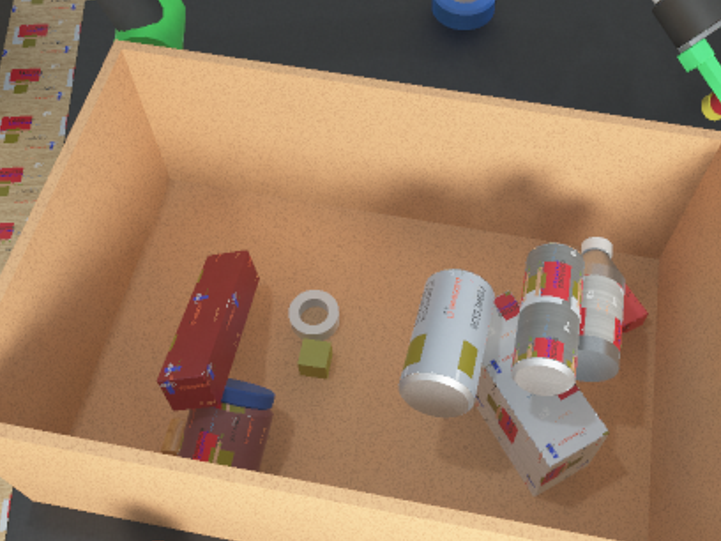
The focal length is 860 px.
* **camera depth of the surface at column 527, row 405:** 0.779 m
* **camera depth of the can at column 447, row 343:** 0.727 m
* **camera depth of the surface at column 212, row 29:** 1.163 m
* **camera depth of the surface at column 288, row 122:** 0.893 m
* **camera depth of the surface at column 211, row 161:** 0.987 m
